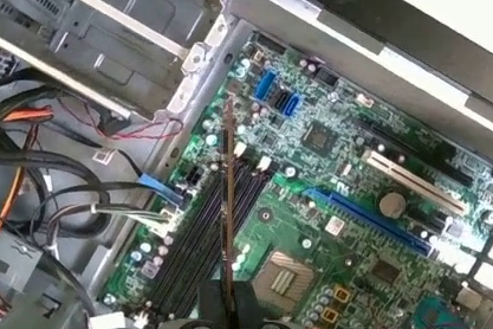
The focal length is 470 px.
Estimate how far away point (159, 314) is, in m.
0.360
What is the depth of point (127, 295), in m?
0.366
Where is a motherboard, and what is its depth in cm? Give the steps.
Location: (363, 212)
Edge pixels: (177, 162), (449, 318)
Size in pixels = sqrt((449 - 177)**2 + (318 - 162)**2) = 314 px
Physical size ~ 23.8 cm
Depth = focal length * physical size / size in pixels = 470 * 23.8 / 314 = 35.6 cm
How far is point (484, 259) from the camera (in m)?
0.362
